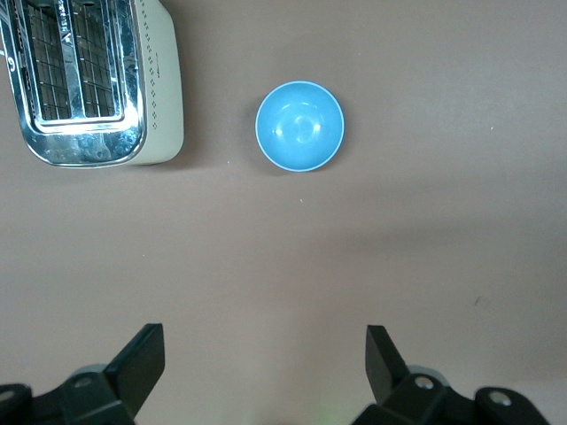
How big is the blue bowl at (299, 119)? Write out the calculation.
Real size ≈ 13.8 cm
Opposite edges: (267, 158), (331, 94)
Apparent size = √((331 - 267)² + (158 - 94)²) = 91 px
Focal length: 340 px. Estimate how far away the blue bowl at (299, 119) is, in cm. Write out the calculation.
Depth = focal length × real size / apparent size = 340 × 13.8 / 91 = 51.6 cm
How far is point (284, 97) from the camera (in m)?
0.538
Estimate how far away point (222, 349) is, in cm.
63.8
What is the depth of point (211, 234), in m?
0.603
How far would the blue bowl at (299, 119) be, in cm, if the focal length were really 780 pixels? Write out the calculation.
Depth = focal length × real size / apparent size = 780 × 13.8 / 91 = 118.3 cm
